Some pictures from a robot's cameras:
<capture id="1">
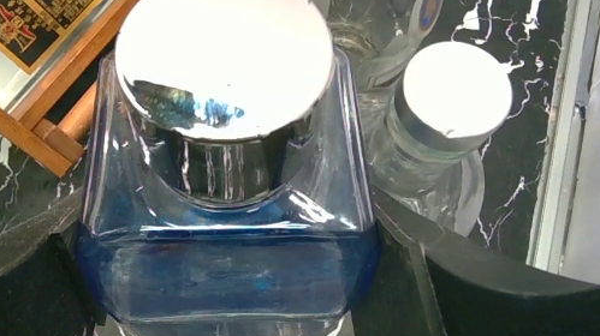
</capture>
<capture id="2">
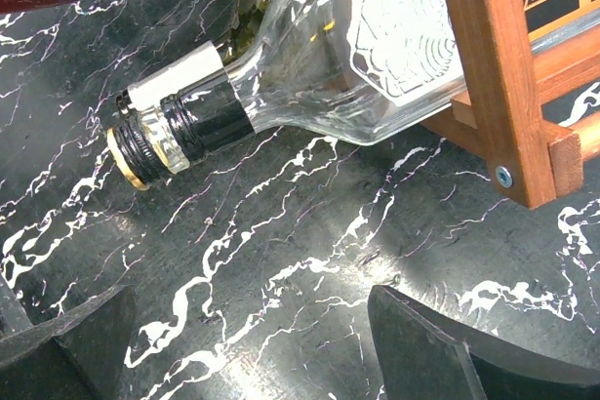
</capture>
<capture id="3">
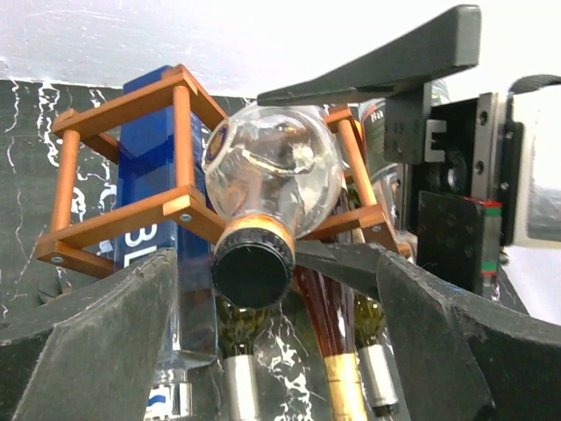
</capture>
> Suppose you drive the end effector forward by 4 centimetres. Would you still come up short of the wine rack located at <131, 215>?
yes
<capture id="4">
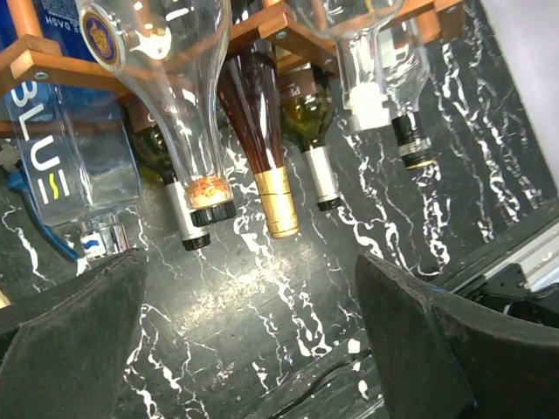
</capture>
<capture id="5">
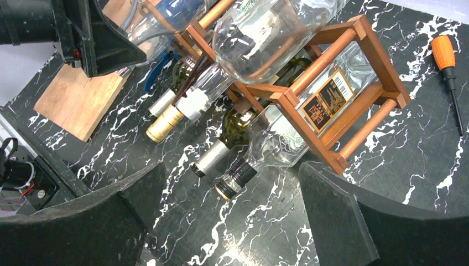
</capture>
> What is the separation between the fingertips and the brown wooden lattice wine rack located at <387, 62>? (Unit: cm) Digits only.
23.3
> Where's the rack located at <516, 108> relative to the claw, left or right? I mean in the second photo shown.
right
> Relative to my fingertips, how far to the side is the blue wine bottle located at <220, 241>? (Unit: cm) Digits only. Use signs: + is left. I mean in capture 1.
0.2
